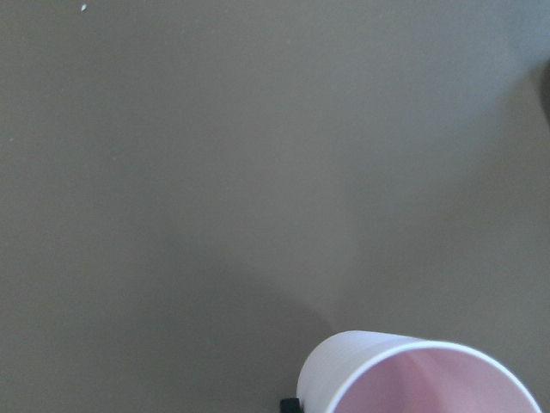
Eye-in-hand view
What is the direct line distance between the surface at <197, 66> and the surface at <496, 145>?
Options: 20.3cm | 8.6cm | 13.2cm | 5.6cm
20.3cm
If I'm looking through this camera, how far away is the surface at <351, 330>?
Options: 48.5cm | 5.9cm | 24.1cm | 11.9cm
24.1cm
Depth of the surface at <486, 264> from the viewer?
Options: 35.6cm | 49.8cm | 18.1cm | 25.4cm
25.4cm
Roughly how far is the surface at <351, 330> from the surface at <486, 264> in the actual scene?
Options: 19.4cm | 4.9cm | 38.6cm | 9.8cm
9.8cm
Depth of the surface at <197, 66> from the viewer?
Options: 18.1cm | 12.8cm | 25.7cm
25.7cm
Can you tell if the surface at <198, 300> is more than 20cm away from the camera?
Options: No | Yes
Yes
